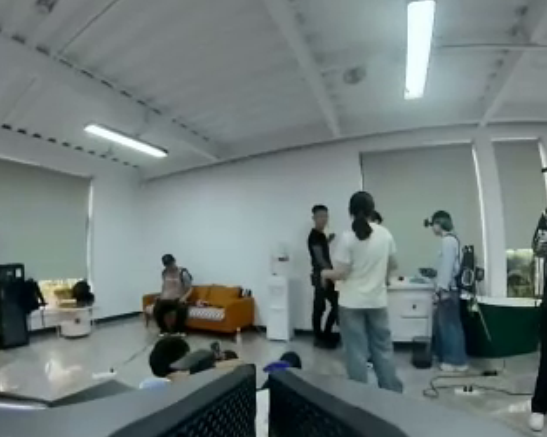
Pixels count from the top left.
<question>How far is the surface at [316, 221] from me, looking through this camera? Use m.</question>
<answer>3.17</answer>
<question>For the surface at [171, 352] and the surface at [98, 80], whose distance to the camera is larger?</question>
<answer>surface at [98, 80]</answer>
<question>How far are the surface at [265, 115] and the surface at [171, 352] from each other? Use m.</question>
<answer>2.97</answer>
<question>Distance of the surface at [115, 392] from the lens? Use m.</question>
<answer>0.58</answer>
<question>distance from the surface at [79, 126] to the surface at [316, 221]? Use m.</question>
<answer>3.36</answer>
